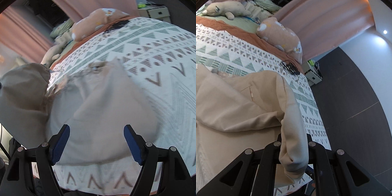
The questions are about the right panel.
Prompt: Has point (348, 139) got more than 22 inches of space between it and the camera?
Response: yes

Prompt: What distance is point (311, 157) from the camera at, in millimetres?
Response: I'd say 69 millimetres.

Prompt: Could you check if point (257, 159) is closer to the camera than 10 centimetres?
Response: yes

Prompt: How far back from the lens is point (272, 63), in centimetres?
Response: Maybe 61.4 centimetres.

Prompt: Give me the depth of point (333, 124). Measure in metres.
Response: About 1.346 metres from the camera.

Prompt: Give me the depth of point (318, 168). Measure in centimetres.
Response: The depth is 4.8 centimetres.

